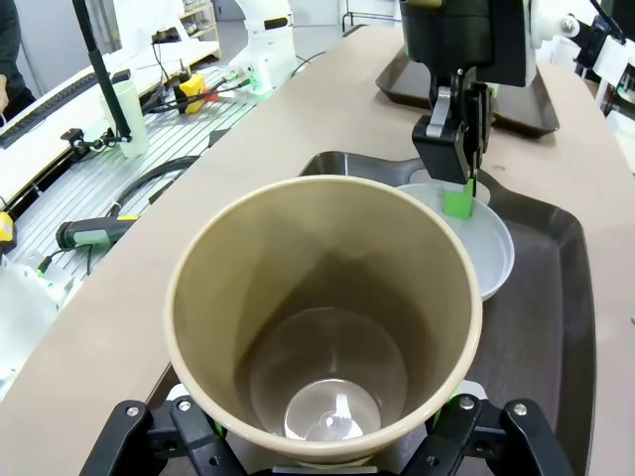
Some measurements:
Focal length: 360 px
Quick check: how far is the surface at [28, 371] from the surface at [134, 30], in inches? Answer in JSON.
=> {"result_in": 35.5}
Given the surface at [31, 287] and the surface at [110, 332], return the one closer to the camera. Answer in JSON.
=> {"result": "surface at [110, 332]"}
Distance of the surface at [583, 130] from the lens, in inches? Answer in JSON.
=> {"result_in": 18.4}
